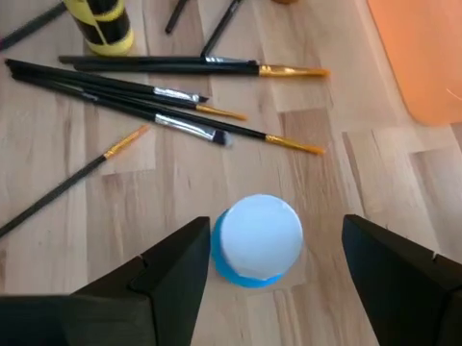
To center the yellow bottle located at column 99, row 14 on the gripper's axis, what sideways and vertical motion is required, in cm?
Left: 10.5 centimeters, then up: 8.0 centimeters.
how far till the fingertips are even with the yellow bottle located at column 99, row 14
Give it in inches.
4.6 inches.
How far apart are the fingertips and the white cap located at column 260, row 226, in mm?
12 millimeters.
